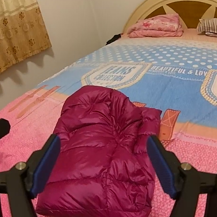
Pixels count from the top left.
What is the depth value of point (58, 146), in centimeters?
10.3 centimeters
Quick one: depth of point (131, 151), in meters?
0.241 meters
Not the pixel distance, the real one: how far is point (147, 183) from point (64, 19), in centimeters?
200.9 centimeters
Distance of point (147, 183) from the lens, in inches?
7.7 inches
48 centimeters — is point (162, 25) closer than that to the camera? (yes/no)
no
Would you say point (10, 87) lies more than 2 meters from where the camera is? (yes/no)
no
